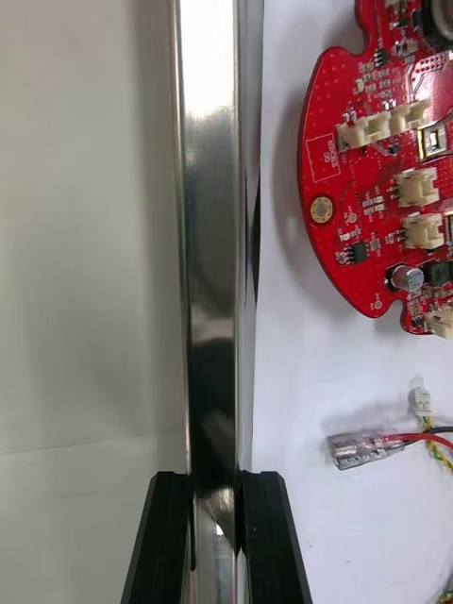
The camera is separated from the point at (383,500) by 14.9cm.
The z-distance from the camera to the point at (25,308) is 10.2cm.
The point at (92,181) sits 9.7cm from the camera.
Between the point at (336,488) and the point at (346,356), the distance is 5.6cm.
In this photo, of the point at (357,544) and the point at (346,356), the one closer to the camera is the point at (346,356).
The point at (336,488) has a depth from the camera of 14.3cm.
